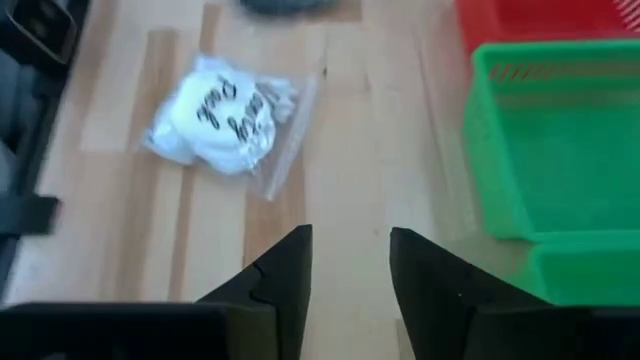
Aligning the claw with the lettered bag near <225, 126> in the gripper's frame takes 7.0 cm to the left and 1.7 cm up.
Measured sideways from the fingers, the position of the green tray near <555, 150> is 15.1 cm to the right.
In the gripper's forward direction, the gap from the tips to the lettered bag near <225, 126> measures 10.7 cm.
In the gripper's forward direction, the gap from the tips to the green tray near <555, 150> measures 12.0 cm.
